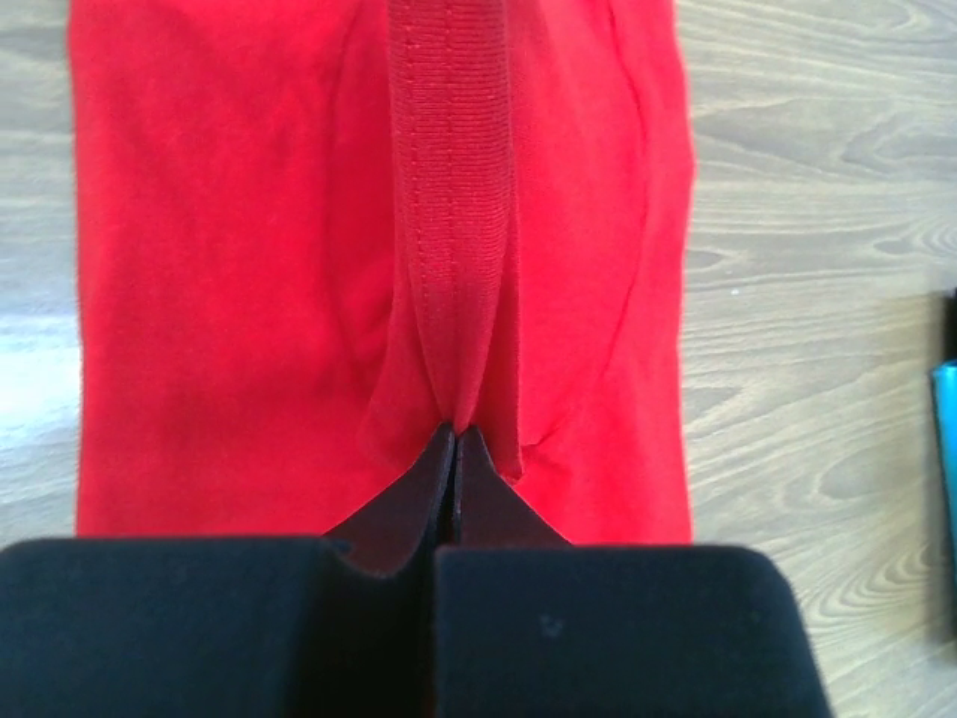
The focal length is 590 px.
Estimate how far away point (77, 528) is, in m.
0.179
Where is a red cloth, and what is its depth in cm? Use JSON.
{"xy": [317, 280], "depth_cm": 21.4}
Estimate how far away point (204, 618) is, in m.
0.030
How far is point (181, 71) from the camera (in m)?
0.195
